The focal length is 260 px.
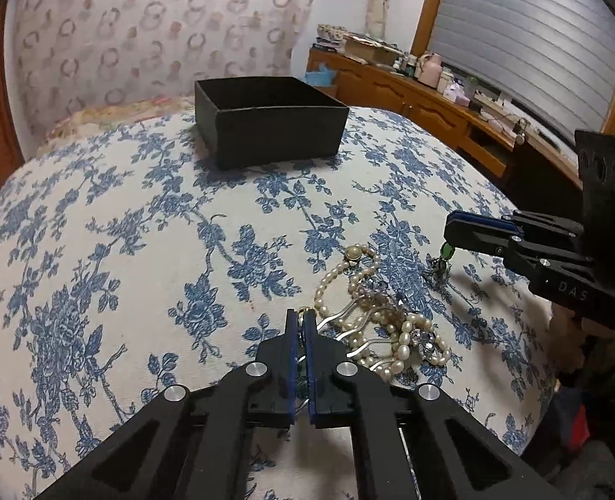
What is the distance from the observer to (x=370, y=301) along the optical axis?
0.149 metres

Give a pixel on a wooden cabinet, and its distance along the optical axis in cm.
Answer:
[429, 102], 118.4 cm

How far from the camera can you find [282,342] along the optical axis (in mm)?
96

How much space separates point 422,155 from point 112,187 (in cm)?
37.8

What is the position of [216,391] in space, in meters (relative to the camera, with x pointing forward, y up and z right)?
(0.065, -0.041, -0.026)

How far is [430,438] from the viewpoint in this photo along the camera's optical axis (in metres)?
0.049

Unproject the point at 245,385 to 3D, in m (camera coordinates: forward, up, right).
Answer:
(0.069, -0.040, -0.018)

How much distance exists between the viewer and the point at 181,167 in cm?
21.1

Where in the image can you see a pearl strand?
(405,352)

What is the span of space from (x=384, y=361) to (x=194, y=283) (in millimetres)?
115

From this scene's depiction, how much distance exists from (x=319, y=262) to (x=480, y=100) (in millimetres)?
1815

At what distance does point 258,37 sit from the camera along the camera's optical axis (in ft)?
4.963

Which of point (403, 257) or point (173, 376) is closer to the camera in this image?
point (173, 376)

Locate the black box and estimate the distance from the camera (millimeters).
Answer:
[272,120], 199 millimeters

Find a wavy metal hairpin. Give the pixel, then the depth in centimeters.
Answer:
[343, 318], 14.3 centimeters

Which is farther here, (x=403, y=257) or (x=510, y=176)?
(x=510, y=176)

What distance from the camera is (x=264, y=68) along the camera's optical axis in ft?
5.717

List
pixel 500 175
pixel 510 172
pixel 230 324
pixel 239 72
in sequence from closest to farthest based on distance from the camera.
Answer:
pixel 230 324 < pixel 510 172 < pixel 500 175 < pixel 239 72

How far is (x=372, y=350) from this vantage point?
0.439 feet

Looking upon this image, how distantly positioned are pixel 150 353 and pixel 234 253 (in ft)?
0.262

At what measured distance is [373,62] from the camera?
1.403m
